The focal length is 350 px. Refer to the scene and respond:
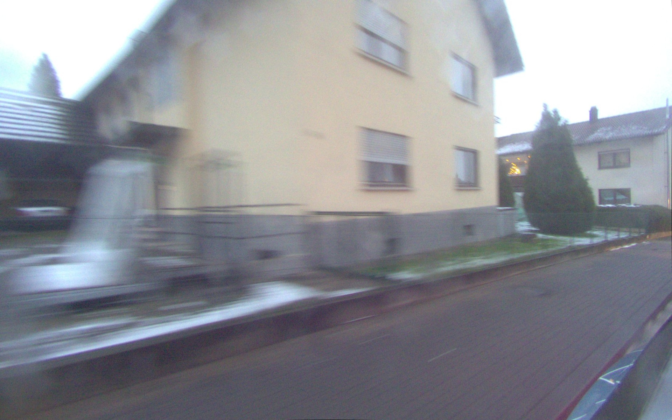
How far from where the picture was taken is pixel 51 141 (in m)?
14.1

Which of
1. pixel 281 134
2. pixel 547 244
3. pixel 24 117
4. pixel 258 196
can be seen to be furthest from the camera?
pixel 24 117

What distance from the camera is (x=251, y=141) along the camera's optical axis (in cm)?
747

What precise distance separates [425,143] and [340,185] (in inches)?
141

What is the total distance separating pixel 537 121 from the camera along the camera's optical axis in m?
15.9

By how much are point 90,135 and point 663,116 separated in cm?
3663

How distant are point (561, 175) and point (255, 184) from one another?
13831 millimetres

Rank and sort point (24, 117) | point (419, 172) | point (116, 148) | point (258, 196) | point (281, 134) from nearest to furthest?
point (281, 134), point (258, 196), point (419, 172), point (116, 148), point (24, 117)

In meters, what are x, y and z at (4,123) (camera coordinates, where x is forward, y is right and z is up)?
(13.57, -12.75, 3.11)

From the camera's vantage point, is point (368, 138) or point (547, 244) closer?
point (368, 138)

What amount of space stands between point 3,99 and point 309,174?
1580 centimetres

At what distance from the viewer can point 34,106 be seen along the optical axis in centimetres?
1501

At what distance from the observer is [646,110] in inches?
1120

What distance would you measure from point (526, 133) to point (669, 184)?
12438mm

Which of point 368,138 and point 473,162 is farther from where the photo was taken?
point 473,162

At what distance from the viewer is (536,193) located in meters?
15.6

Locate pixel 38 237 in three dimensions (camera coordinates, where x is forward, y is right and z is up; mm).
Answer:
(2339, -1971, -207)

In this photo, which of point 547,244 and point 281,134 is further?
point 547,244

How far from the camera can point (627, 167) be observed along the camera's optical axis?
25.2 meters

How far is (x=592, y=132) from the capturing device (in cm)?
2776

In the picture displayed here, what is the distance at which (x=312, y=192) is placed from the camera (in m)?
6.49

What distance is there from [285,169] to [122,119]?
10.8 metres

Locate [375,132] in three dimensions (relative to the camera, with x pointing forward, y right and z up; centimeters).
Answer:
(794, 100, 163)
